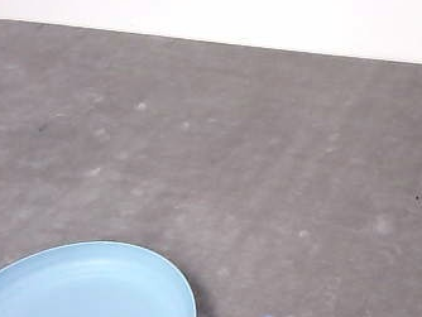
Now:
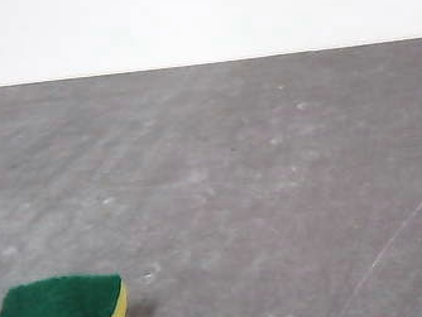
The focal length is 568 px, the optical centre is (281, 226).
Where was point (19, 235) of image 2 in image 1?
[228, 254]
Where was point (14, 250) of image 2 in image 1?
[227, 272]
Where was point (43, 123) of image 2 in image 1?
[232, 106]
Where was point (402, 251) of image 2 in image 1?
out of view
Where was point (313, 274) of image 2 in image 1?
out of view
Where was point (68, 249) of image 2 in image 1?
[274, 285]
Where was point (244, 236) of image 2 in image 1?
out of view
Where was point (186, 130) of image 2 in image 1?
[370, 158]
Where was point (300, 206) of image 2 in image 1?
out of view
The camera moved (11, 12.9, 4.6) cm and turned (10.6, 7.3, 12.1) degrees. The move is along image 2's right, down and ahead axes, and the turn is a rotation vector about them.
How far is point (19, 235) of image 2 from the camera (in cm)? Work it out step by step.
Same point in image 1: (228, 254)
Lens distortion: small
Corrected for the turn = (228, 254) rotated by (-10.6, -7.3, -12.1) degrees = (170, 382)
Shift in x = 170 - 19 = 151 px
Pixels from centre = 170 - 281 = -111 px
Depth = (focal length * move right - pixels from centre * move ahead) / shift = (568 * 11 - (-111) * 4.6) / 151 = (6248 - (-510.6)) / 151 = 6758.6 / 151 = 44.8 cm
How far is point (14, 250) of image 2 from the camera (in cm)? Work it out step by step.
Same point in image 1: (227, 272)
Lens distortion: small
Corrected for the turn = (227, 272) rotated by (-10.6, -7.3, -12.1) degrees = (173, 401)
Shift in x = 173 - 14 = 159 px
Pixels from centre = 173 - 281 = -108 px
Depth = (focal length * move right - pixels from centre * move ahead) / shift = (568 * 11 - (-108) * 4.6) / 159 = (6248 - (-496.8)) / 159 = 6744.8 / 159 = 42.4 cm
